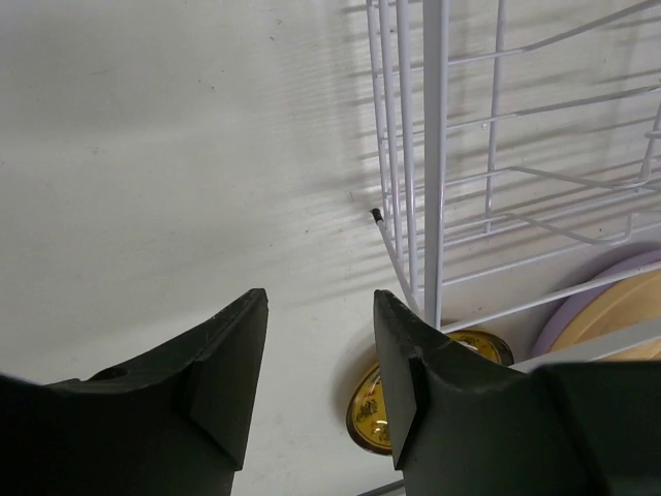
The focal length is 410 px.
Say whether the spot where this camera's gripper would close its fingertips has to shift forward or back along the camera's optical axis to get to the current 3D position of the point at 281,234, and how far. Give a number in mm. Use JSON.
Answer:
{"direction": "forward", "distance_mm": 92}

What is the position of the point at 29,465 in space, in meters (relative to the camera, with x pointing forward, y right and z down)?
(0.041, -0.031, 0.022)

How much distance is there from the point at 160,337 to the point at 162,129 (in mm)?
133

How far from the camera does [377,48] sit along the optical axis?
200 millimetres

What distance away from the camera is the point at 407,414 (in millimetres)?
84

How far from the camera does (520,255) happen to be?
302 mm

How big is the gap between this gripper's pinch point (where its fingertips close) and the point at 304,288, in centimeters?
11.9

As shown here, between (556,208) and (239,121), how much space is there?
225 mm

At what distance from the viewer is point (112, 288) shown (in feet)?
0.761

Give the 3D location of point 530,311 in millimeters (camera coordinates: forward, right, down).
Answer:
(339, 166, 49)

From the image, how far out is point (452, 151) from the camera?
0.242 meters

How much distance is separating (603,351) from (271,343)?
19.7 cm

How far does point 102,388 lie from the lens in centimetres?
6.2

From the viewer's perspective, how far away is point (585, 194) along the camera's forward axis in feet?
0.942

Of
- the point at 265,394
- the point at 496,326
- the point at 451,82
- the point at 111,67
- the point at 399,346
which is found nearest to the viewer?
the point at 399,346

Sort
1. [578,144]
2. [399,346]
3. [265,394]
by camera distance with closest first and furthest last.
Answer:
[399,346] < [578,144] < [265,394]

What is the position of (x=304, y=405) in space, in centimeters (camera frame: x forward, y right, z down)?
(32.8, -2.4, 12.4)

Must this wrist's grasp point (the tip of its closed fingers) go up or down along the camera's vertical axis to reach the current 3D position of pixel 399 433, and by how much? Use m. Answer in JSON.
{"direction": "down", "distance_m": 0.027}

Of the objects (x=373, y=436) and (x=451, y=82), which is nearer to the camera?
(x=451, y=82)

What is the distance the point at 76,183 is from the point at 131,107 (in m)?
0.048

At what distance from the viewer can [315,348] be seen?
298mm

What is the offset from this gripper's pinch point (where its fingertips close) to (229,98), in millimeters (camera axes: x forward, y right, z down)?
(46, -45, -92)

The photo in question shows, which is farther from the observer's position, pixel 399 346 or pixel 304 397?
pixel 304 397

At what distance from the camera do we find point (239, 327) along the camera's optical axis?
0.364 feet

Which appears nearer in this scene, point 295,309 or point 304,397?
point 295,309

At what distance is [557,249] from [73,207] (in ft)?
1.042

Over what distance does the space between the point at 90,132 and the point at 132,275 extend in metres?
0.082
